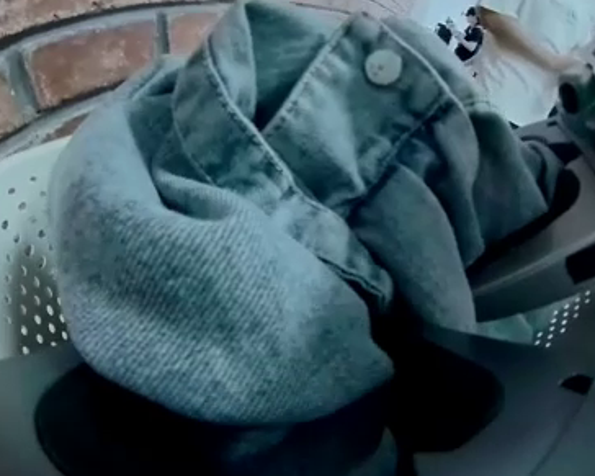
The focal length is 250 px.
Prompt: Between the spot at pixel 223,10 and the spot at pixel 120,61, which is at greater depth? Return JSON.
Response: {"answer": "spot at pixel 223,10"}

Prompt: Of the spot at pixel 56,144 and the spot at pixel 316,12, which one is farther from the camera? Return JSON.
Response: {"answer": "spot at pixel 316,12"}

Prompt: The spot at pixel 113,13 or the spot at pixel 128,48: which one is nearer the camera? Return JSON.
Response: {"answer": "spot at pixel 113,13"}

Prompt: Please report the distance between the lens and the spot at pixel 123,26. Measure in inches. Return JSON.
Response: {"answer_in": 5}

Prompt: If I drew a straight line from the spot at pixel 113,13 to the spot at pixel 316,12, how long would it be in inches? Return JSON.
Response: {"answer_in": 15}

